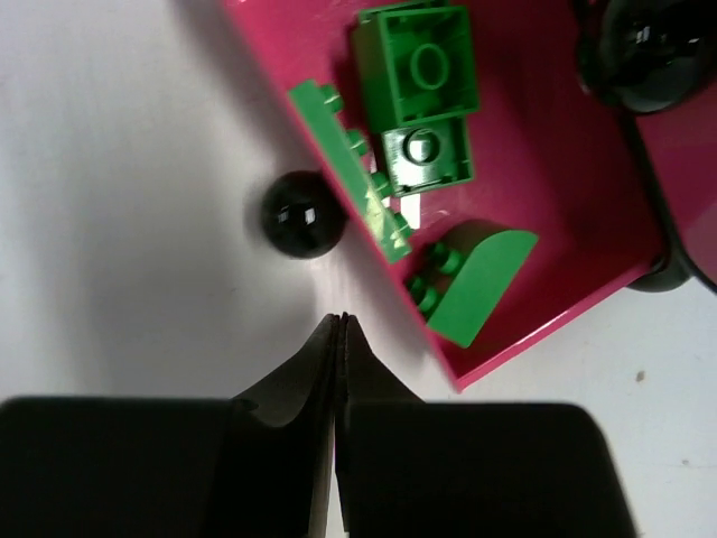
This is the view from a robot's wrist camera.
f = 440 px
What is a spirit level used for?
A spirit level is used to check whether a surface is perfectly horizontal or vertical.
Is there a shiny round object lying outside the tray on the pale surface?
Yes, a shiny round object sits right beside the tray's edge.
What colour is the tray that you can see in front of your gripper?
Deep pink or magenta
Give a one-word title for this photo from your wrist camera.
Bricks
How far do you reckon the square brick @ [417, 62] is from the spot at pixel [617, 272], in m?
Approx. 0.109 meters.
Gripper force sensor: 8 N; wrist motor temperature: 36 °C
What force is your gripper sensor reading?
My gripper force sensor reads 8 N.
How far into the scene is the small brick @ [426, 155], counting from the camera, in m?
Approx. 0.161 meters.
